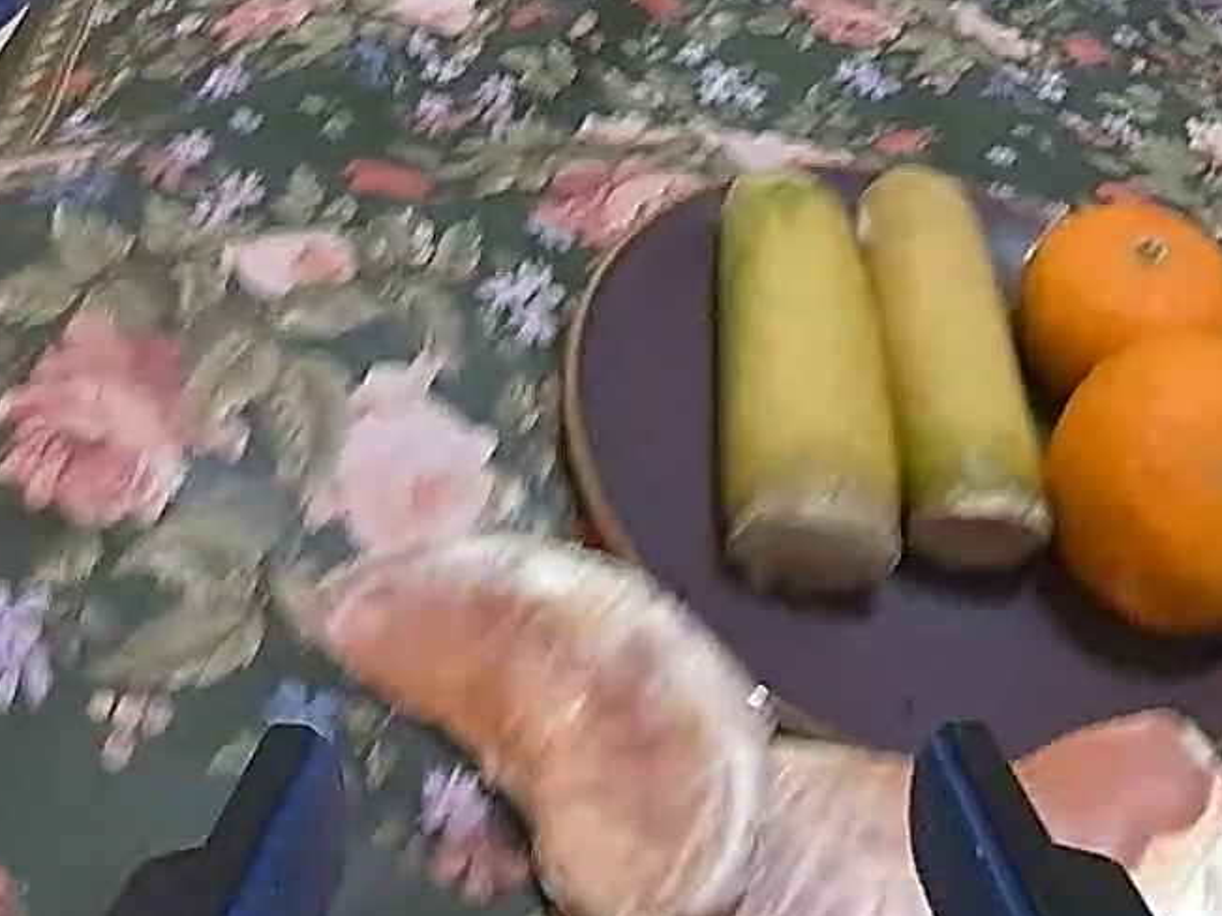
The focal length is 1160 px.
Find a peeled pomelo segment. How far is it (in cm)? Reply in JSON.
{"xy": [584, 687], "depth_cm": 19.6}
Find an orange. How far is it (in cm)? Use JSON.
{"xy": [1189, 492], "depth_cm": 21.8}
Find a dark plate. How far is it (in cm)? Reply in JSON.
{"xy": [1022, 654], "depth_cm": 24.6}
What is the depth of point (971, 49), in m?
0.467
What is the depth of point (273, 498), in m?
0.235
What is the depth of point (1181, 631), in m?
0.233
